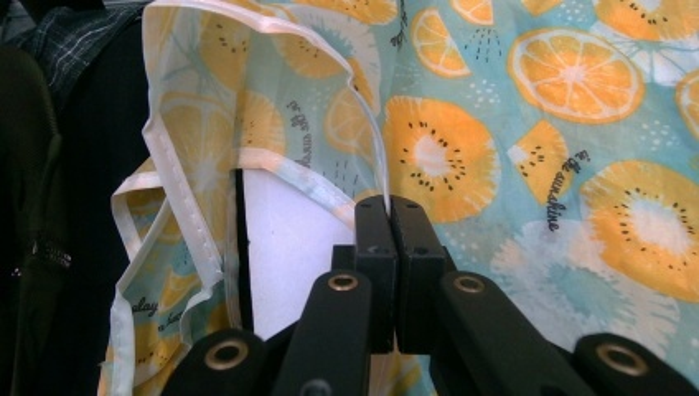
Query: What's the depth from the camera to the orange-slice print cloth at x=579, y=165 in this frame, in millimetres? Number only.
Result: 122
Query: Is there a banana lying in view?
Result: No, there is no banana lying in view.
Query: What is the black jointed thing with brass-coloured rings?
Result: It is a robot gripper.
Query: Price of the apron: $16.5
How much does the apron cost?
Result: The apron costs $16.5.
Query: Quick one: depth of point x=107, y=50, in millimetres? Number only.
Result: 203
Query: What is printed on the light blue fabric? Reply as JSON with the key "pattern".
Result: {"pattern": "fruit slices"}
